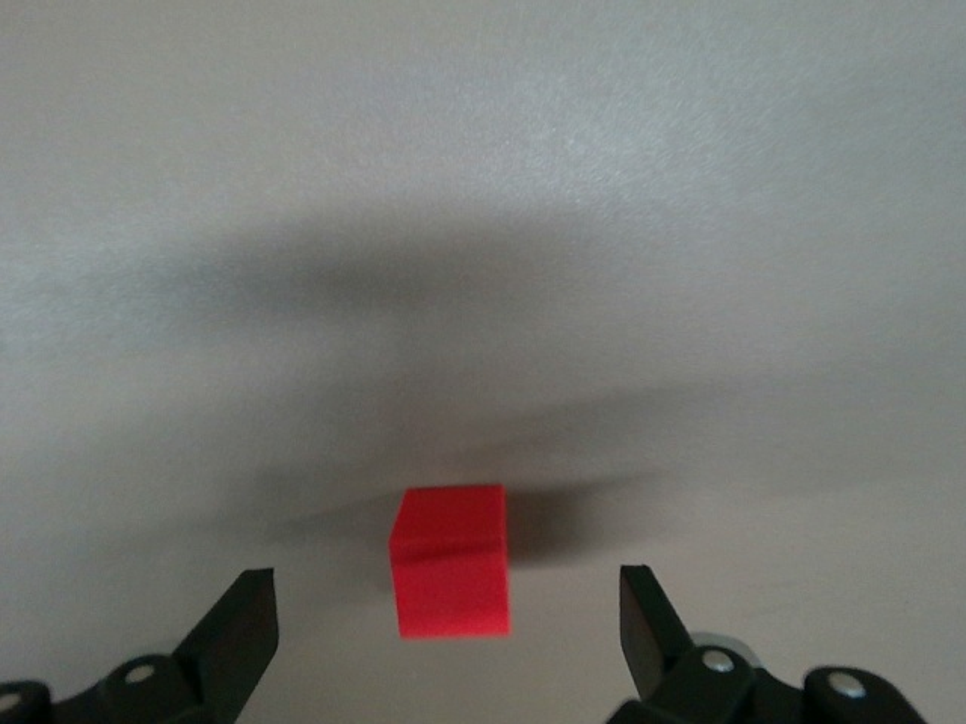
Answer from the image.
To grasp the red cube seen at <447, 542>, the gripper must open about 3.4 centimeters.
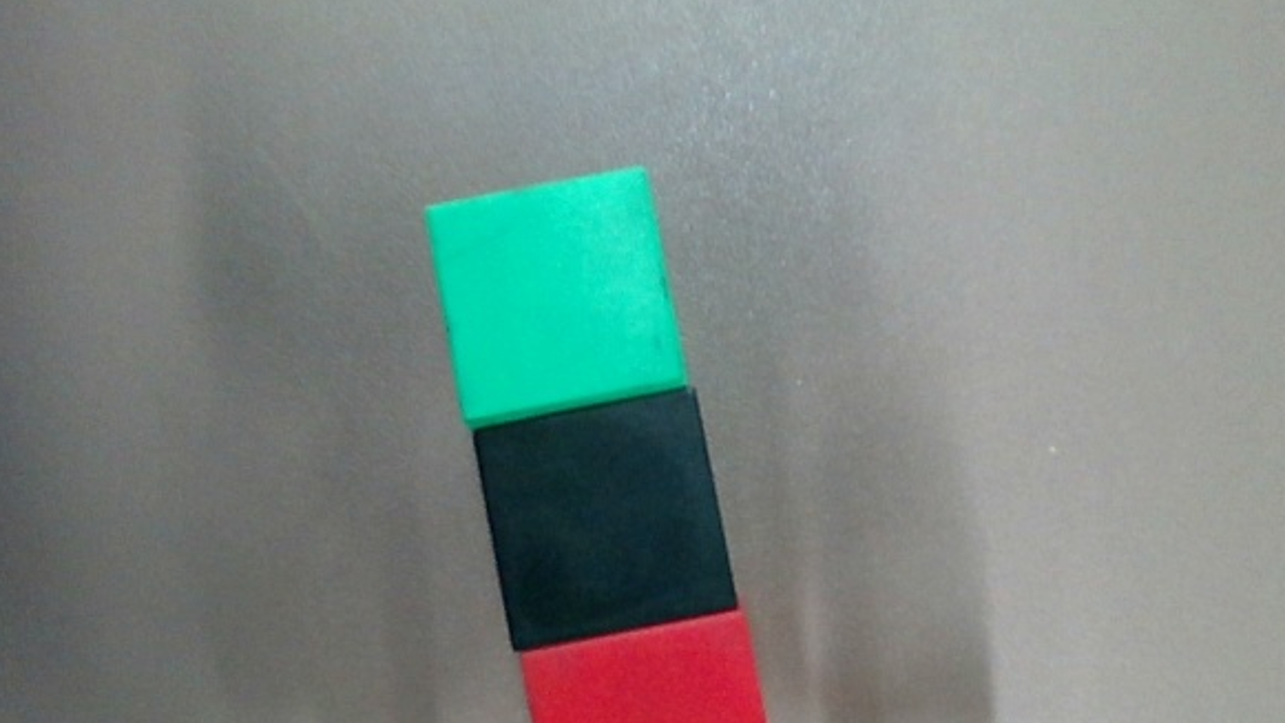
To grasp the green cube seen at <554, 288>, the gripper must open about 3.4 centimeters.
